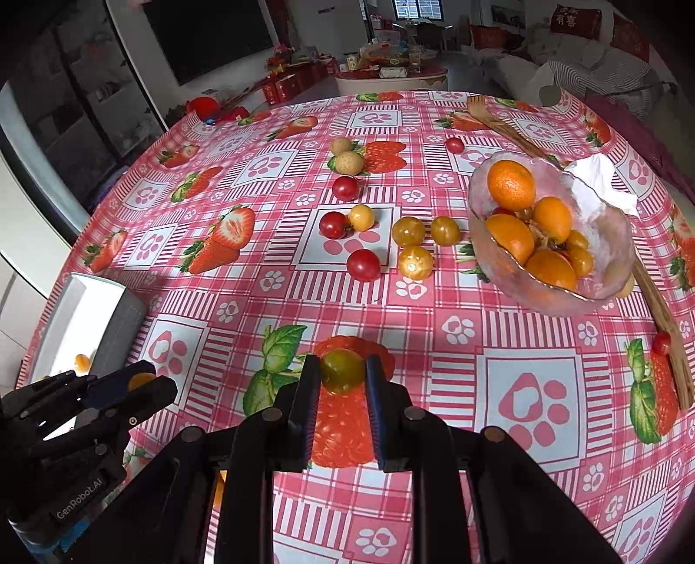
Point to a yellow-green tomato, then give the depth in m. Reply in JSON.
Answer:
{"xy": [343, 369], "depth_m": 0.114}

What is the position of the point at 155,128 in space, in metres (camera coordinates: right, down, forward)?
(-1.337, -1.211, 1.288)

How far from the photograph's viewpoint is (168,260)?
23.8 cm

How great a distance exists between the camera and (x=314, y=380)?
10.1cm

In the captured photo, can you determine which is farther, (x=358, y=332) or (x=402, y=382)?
(x=358, y=332)

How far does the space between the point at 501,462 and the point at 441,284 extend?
0.403ft

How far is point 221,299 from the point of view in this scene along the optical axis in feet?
0.629

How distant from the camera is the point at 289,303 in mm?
177

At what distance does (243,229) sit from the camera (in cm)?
23.1

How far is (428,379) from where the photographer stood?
0.432 ft

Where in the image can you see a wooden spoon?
[665,313]

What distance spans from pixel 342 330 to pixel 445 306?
6.4 cm

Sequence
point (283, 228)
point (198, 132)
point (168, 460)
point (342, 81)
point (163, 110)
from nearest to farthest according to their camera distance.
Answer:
point (168, 460) < point (283, 228) < point (198, 132) < point (342, 81) < point (163, 110)

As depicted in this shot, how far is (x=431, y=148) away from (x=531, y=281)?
0.218 metres

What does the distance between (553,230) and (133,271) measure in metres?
0.410

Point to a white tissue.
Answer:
[602, 180]

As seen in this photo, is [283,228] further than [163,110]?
No

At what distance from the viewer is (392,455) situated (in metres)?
0.066

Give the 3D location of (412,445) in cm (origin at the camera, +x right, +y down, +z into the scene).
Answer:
(2.2, 4.6, 7.1)

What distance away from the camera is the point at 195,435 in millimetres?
64
